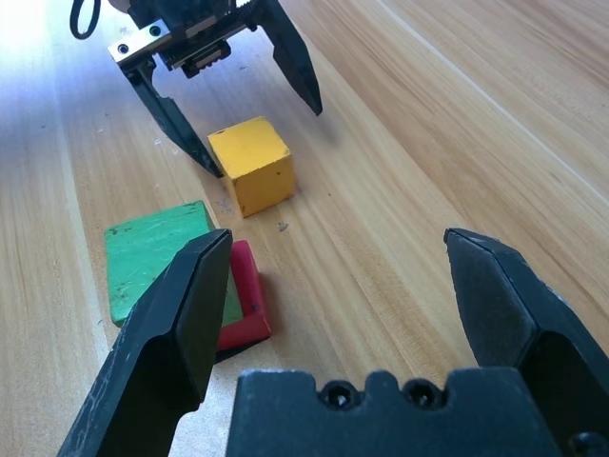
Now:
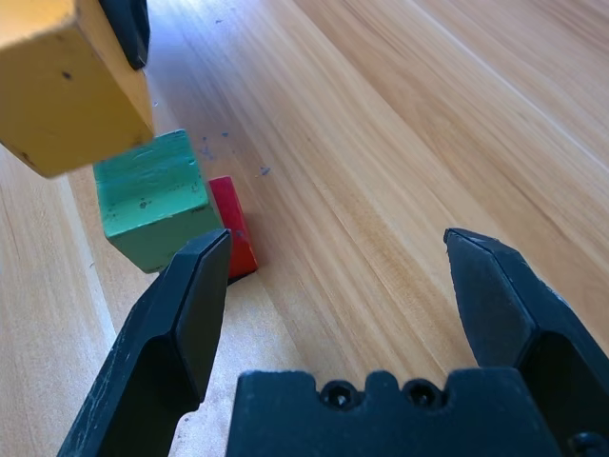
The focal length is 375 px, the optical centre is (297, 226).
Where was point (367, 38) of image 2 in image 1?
[392, 89]
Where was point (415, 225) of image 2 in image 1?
[440, 294]
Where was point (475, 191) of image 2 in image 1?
hidden
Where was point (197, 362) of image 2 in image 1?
on the gripper
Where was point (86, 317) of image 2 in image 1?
[89, 380]
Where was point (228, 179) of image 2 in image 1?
[245, 243]
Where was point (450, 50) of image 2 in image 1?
[478, 104]
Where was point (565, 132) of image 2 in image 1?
[602, 196]
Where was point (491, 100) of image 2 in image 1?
[521, 158]
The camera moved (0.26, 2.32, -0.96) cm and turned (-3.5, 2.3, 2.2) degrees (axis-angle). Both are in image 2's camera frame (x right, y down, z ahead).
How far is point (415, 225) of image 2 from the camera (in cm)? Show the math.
Match in image 1: (440, 294)
Lens distortion: small
Without the rotation = (440, 294) rotated by (3.5, -2.3, -2.2) degrees = (424, 265)
Shift in y = 265 - 225 = 40 px
Pixels from centre = 265 - 226 = 39 px
Depth = (focal length · move down - pixels from centre · move ahead) / shift = (375 · 2.32 - 39 · (-0.96)) / 40 = (870 - (-37.44)) / 40 = 907.44 / 40 = 22.7 cm
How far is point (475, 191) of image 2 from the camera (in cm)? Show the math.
Match in image 1: hidden, so can't triangulate
Depth by eye ≈ 23.5 cm
